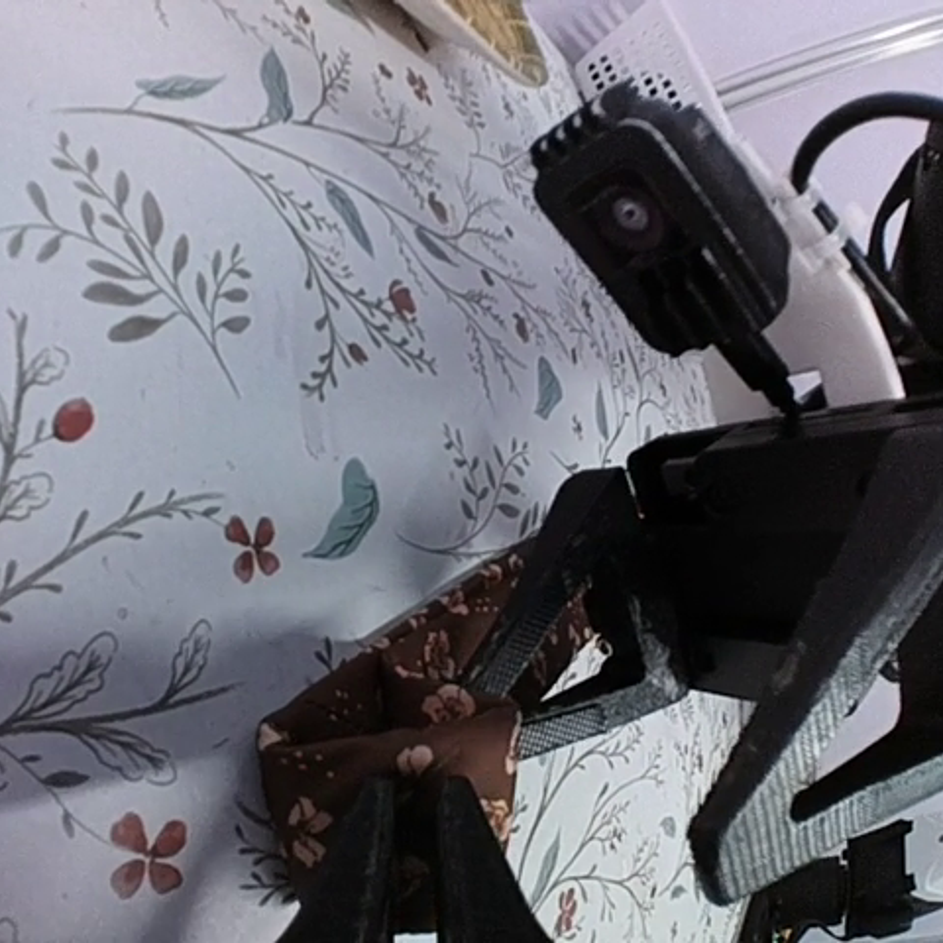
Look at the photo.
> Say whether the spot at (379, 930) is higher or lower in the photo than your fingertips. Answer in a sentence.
The spot at (379, 930) is lower in the photo.
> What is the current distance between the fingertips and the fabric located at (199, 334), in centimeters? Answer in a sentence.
Distance from the claw tips to the fabric located at (199, 334) is estimated at 8.7 centimeters.
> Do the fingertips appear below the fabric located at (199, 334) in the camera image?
Yes.
